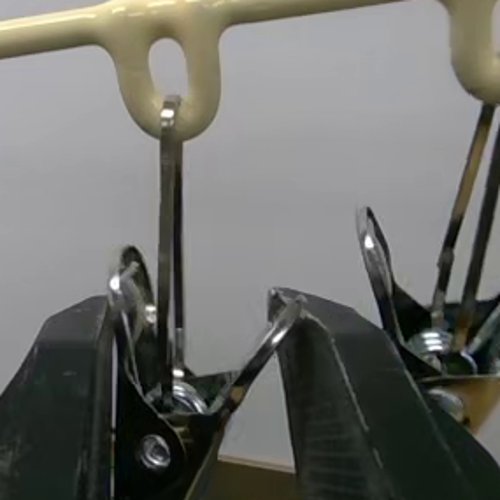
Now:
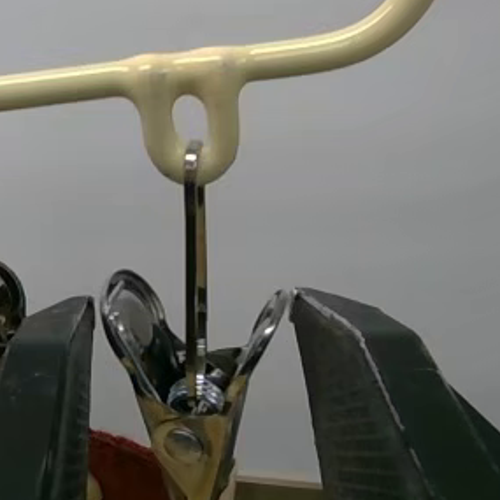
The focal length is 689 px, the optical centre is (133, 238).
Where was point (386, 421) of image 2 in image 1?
on the gripper
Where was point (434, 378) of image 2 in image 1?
on the gripper
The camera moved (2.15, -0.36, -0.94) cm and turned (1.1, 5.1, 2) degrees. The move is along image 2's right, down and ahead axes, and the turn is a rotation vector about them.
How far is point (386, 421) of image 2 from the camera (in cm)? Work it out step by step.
In image 1: it moves with the camera, so can't triangulate
Depth ≈ 7.0 cm
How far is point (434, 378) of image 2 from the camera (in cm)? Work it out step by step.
In image 1: it moves with the camera, so can't triangulate
Depth ≈ 7.3 cm
